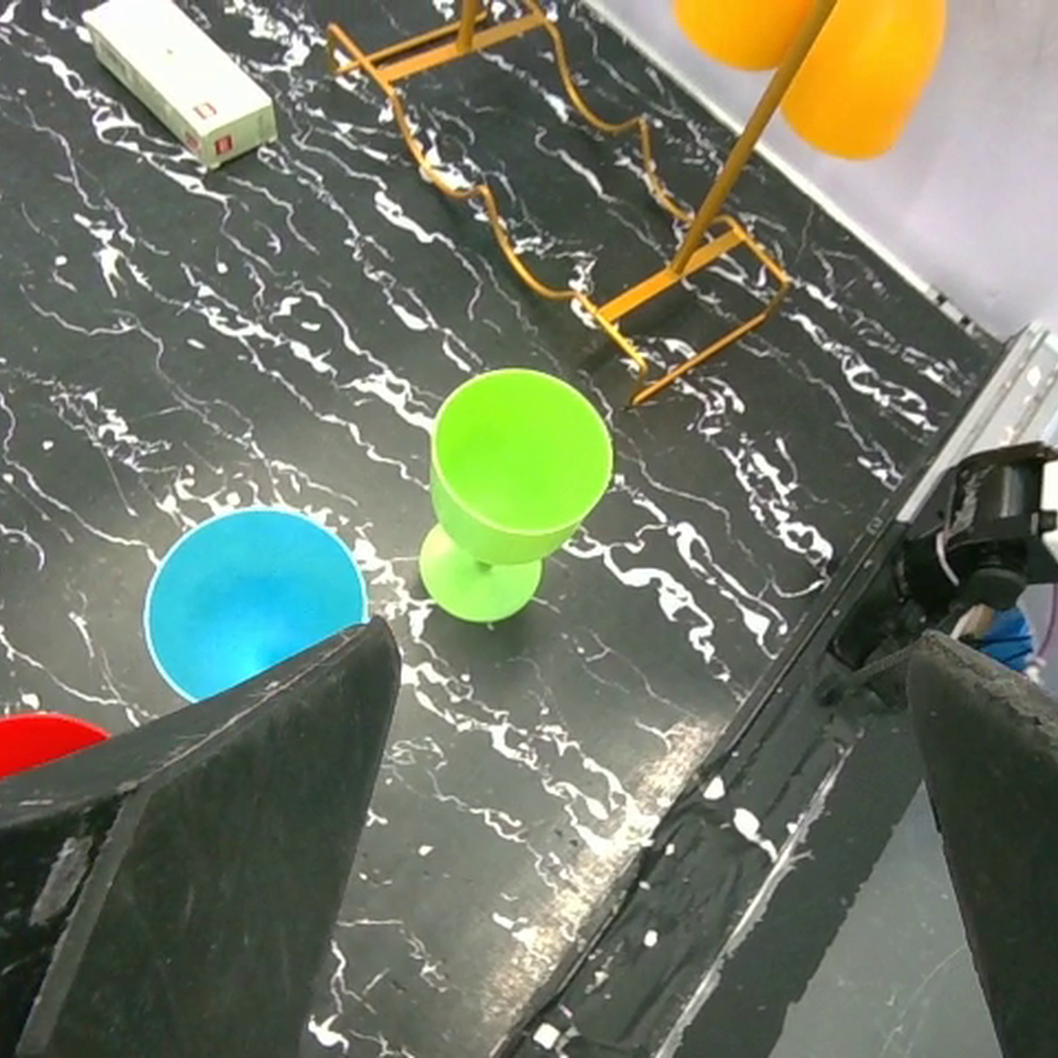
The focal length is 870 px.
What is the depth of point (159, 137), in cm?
57.5
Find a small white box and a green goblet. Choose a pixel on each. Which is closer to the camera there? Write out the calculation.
Small white box: pixel (148, 42), depth ≈ 55.7 cm
Green goblet: pixel (521, 450), depth ≈ 44.2 cm
Compare the depths: 44.2 < 55.7
Closer: green goblet
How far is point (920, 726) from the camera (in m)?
0.14
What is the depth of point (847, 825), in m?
0.55
